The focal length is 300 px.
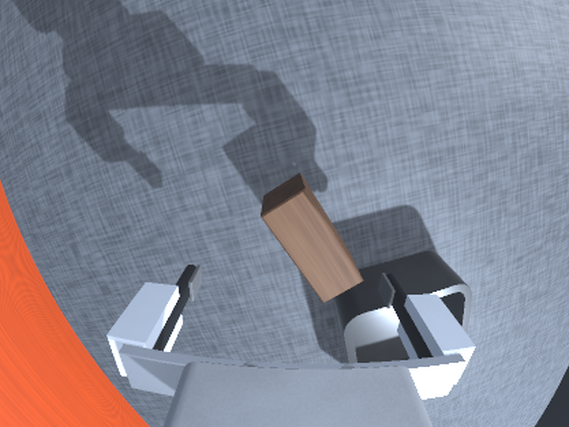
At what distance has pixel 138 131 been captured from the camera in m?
0.206

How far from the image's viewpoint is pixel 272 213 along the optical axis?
179 millimetres

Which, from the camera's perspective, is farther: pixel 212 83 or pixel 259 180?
pixel 259 180

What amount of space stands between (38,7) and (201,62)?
179 mm

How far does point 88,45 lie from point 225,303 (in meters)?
0.249

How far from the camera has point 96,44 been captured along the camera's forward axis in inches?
7.11

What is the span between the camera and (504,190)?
22.7 centimetres

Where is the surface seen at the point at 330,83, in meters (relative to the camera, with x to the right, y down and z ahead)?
(0.033, -0.091, 0.199)

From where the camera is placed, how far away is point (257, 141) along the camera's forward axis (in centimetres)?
21.2

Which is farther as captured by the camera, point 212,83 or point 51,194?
point 51,194

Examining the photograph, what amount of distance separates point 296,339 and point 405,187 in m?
0.169

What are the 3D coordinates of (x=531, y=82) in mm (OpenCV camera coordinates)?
(225, -119, 193)

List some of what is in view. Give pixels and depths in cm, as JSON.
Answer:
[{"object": "bin", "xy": [369, 303], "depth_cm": 20.2}, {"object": "block", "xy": [310, 238], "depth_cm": 18.5}]

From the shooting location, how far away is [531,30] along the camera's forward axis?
17.7 cm

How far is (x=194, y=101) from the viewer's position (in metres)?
0.201

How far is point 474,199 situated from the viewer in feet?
0.752

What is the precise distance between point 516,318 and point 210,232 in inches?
14.27
